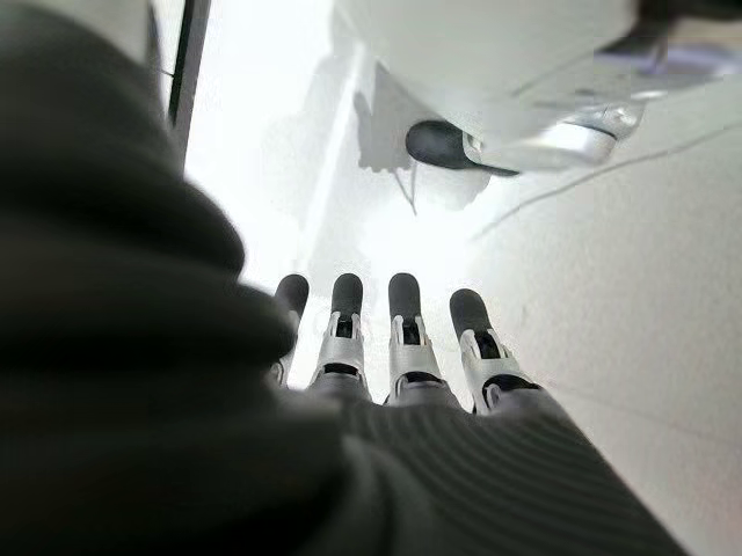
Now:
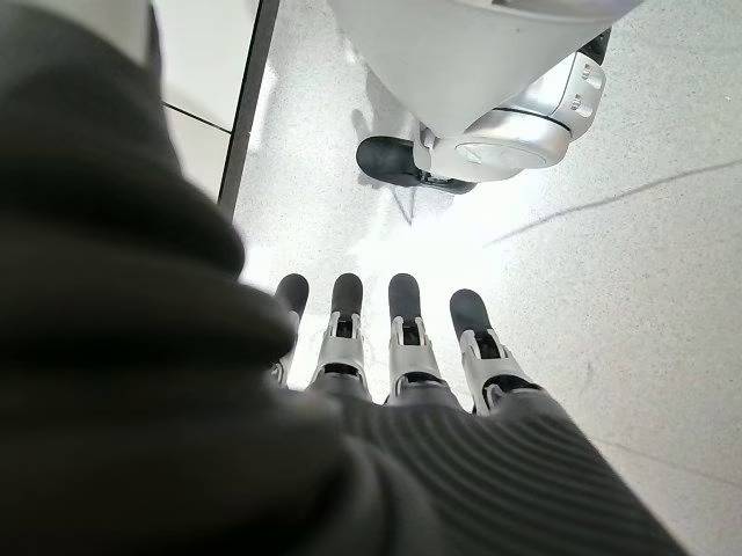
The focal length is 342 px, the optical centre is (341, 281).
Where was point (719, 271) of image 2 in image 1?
[653, 227]
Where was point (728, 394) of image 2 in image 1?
[664, 346]
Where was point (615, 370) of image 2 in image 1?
[553, 324]
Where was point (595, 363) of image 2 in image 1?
[535, 318]
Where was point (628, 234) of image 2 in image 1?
[566, 193]
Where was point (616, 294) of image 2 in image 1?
[554, 252]
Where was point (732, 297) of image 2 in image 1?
[666, 252]
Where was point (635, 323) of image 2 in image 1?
[573, 279]
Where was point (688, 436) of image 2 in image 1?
[624, 386]
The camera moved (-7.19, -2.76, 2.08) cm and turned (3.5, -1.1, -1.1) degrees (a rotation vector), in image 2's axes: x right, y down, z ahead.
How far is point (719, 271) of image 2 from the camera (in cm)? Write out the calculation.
In image 1: (653, 227)
Lens distortion: too large to triangulate
Estimated depth: about 50.9 cm
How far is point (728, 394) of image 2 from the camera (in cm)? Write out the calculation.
In image 1: (664, 346)
Lens distortion: too large to triangulate
Estimated depth: about 53.6 cm
